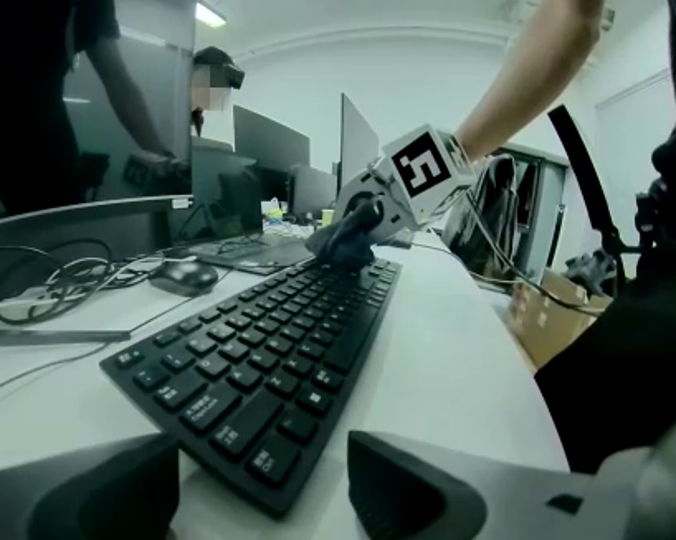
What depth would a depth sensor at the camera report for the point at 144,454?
Approximately 4 centimetres
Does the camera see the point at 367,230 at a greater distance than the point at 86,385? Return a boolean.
True
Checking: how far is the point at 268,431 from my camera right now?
Approximately 9 centimetres
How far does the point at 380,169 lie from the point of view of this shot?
Approximately 29 centimetres
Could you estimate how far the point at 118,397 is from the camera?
Approximately 10 centimetres
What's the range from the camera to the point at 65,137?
Approximately 13 centimetres
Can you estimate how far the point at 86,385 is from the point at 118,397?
Approximately 3 centimetres
